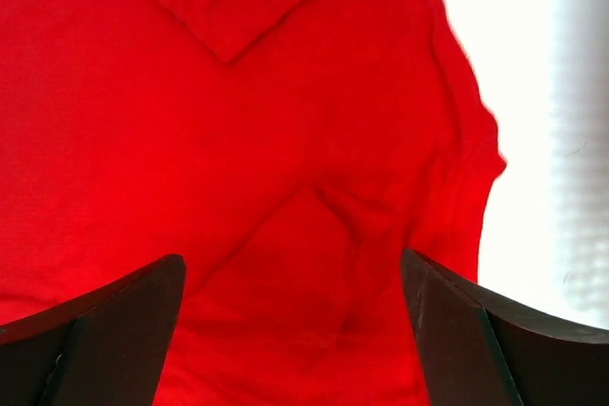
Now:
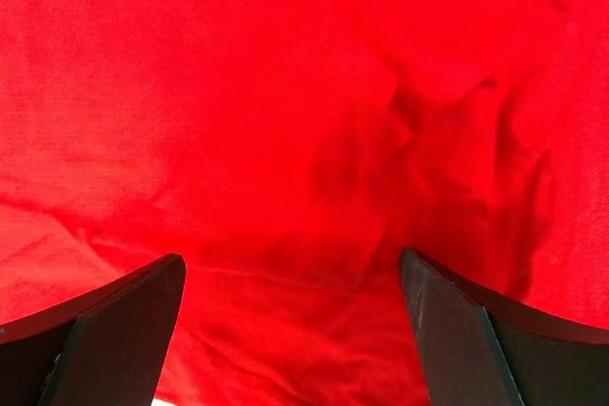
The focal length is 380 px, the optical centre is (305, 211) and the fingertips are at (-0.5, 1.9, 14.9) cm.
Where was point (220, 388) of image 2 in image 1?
out of view
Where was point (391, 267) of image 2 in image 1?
[354, 328]
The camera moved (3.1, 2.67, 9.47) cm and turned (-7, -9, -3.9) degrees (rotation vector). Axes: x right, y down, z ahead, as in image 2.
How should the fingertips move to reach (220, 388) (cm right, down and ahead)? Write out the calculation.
Same point in image 1: out of view, so can't triangulate
Depth by eye ≈ 19.6 cm
Right of the camera = (x - centre x) × depth / focal length = (220 - 305) × 19.6 / 380 = -4.4 cm
Down from the camera = (y - centre y) × depth / focal length = (388 - 211) × 19.6 / 380 = 9.1 cm
From the fingertips = (right, down, depth) - fingertips = (-4.4, 9.1, 19.6) - (-0.5, 1.9, 14.9) = (-3.9, 7.2, 4.7) cm
Would the fingertips close on that exact spot? no
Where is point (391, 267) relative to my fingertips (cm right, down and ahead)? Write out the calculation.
Same point in image 1: (354, 328)
Lens distortion: small
Without the rotation = (354, 328) rotated by (7, 9, 3.9) degrees = (407, 287)
Parallax in y = 287 - 267 = 20 px
Pixels from centre = 287 - 211 = 76 px
Depth = (focal length × move down - pixels from centre × move ahead) / parallax = (380 × 2.67 - 76 × 9.47) / 20 = (1014.6 - 719.72) / 20 = 294.88 / 20 = 14.7 cm
Right of the camera = (x - centre x) × depth / focal length = (391 - 305) × 14.7 / 380 = 3.3 cm
Down from the camera = (y - centre y) × depth / focal length = (267 - 211) × 14.7 / 380 = 2.2 cm
From the fingertips = (right, down, depth) - fingertips = (3.3, 2.2, 14.7) - (-0.5, 1.9, 14.9) = (3.8, 0.3, -0.2) cm
Would the fingertips close on that exact spot? maybe
